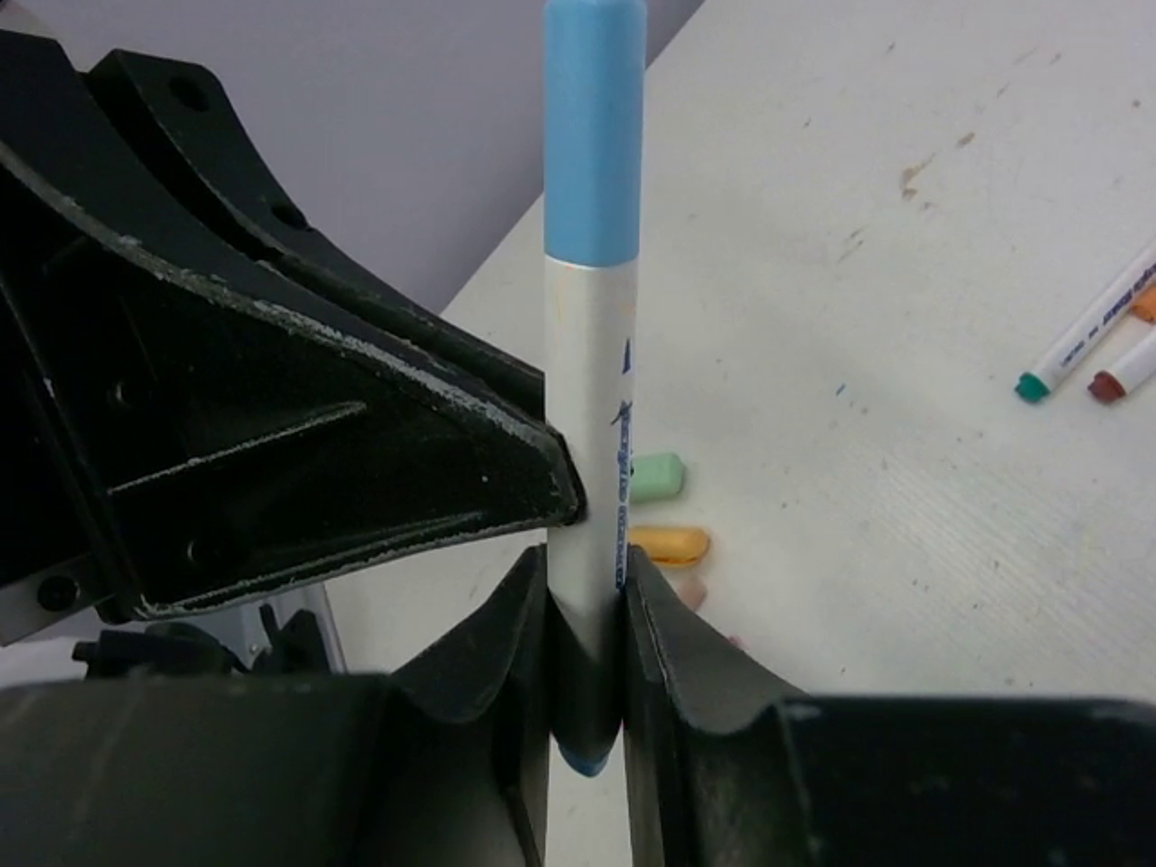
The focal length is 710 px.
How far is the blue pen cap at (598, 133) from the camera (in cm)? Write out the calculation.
Actual span ≈ 1.1 cm
Edges: (544, 133), (640, 133)
Span in the image = 640 − 544 = 96 px
Depth = focal length × actual span ÷ span in the image = 710 × 1.1 ÷ 96 = 8.1 cm
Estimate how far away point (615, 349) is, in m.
0.095
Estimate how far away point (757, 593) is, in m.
0.331
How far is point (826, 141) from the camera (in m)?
0.427
